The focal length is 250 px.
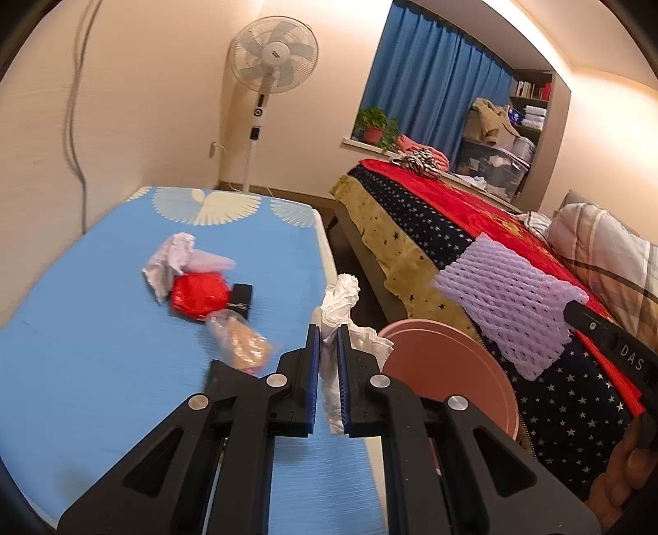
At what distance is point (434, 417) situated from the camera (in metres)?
0.064

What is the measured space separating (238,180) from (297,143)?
43.7 cm

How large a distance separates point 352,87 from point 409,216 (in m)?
1.182

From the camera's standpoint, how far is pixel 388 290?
626 mm

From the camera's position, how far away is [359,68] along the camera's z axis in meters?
1.208

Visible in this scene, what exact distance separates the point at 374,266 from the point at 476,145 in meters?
2.110

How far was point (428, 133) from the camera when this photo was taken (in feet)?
6.734

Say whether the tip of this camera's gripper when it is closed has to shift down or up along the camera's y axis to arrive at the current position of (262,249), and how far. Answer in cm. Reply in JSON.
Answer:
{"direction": "up", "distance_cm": 6.7}

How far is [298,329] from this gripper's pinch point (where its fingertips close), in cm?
16.2

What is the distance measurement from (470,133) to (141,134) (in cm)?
260.8

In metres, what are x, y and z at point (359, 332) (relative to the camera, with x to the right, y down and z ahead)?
(0.017, 0.036, 0.140)

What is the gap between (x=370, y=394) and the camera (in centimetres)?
7.4

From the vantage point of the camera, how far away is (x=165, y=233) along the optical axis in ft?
1.247

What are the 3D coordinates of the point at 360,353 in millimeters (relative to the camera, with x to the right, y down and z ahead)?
(13, 34, 98)

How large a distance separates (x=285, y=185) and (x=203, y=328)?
145.1 cm

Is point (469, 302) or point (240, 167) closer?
point (469, 302)

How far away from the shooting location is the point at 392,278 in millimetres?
617

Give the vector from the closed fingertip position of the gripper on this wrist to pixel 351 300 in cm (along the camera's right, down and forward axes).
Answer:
(1.3, -1.7, 1.3)

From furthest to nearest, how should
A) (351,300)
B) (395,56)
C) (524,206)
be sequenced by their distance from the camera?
(524,206) → (395,56) → (351,300)

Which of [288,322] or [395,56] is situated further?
[395,56]

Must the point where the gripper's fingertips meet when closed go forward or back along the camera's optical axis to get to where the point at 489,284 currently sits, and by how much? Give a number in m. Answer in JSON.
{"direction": "forward", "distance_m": 0.064}

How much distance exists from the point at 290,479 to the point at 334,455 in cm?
4.2

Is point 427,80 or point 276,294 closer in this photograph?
point 276,294

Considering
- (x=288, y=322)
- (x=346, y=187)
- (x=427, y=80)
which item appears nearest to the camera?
(x=288, y=322)

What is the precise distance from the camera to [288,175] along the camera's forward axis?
5.018 feet

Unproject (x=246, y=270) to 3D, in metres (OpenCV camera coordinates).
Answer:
(-0.120, 0.003, 0.359)

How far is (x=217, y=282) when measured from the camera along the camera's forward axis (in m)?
0.280
